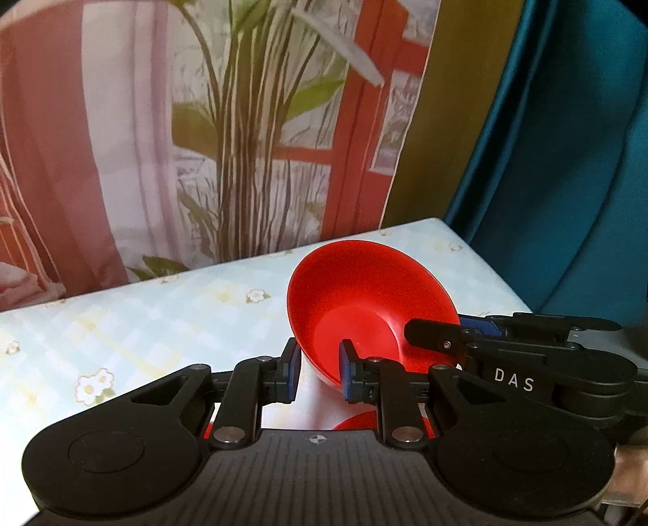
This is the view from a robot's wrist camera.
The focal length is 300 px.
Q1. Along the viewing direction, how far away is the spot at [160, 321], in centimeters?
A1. It's about 27.8 cm away.

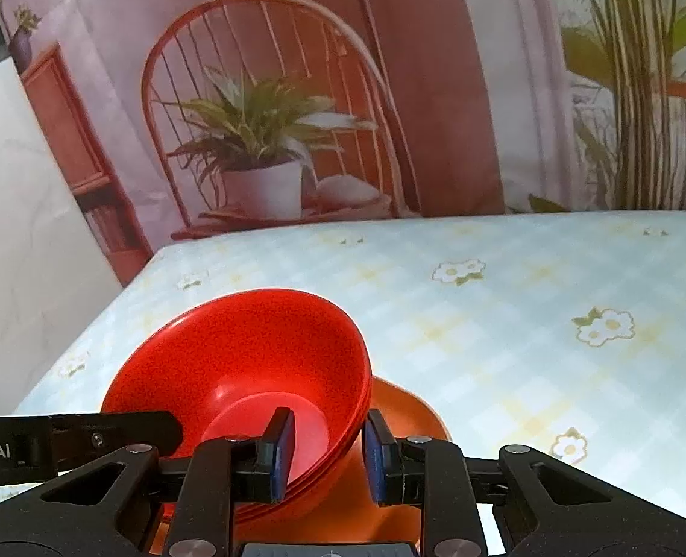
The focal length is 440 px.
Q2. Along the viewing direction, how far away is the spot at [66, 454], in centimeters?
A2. It's about 16.2 cm away.

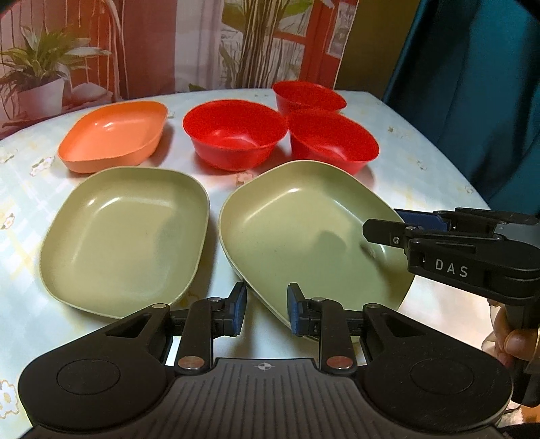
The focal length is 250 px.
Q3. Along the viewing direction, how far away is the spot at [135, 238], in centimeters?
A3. It's about 20.6 cm away.

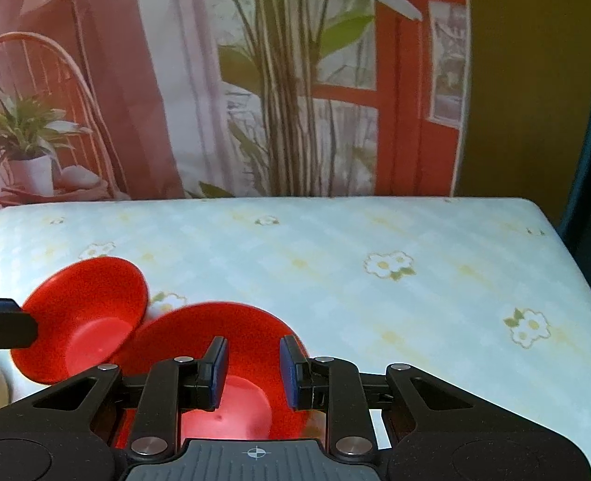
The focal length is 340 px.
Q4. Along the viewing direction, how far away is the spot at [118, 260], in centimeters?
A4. It's about 25.2 cm away.

